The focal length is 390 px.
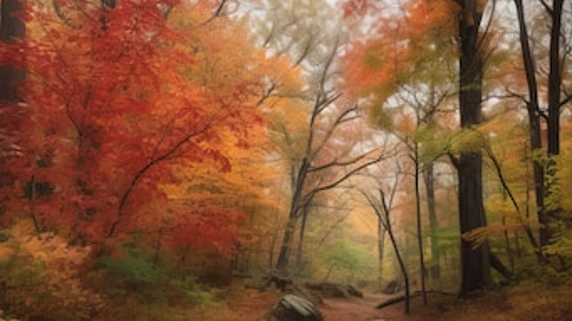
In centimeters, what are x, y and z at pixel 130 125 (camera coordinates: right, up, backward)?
(-266, 60, -646)

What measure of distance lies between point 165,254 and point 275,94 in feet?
24.1

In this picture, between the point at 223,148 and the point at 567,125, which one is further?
the point at 567,125

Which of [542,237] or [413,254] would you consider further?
[413,254]

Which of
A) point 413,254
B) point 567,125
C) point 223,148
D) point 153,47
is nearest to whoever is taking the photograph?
point 153,47

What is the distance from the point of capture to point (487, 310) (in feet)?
29.5

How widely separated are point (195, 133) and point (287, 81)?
30.3 ft

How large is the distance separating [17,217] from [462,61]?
10.6 m

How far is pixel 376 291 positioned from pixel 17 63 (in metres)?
23.8

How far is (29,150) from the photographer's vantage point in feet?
19.9

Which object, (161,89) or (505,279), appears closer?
(161,89)

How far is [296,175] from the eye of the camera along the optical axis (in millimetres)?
20982

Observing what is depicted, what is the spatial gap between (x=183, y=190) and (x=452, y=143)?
5.99 m

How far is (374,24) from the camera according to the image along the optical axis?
1018cm

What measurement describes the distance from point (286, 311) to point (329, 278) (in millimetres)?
20324

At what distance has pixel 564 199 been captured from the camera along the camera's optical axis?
7535 mm

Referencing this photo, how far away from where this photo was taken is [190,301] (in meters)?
8.61

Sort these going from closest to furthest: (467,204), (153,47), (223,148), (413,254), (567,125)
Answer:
(153,47)
(223,148)
(467,204)
(567,125)
(413,254)

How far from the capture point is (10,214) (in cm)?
635

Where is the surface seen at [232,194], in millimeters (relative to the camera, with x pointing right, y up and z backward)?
(-1561, -936, -10973)

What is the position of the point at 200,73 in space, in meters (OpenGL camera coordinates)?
(-2.77, 2.77, -12.27)

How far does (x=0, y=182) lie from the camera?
260 inches

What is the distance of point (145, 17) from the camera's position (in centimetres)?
619
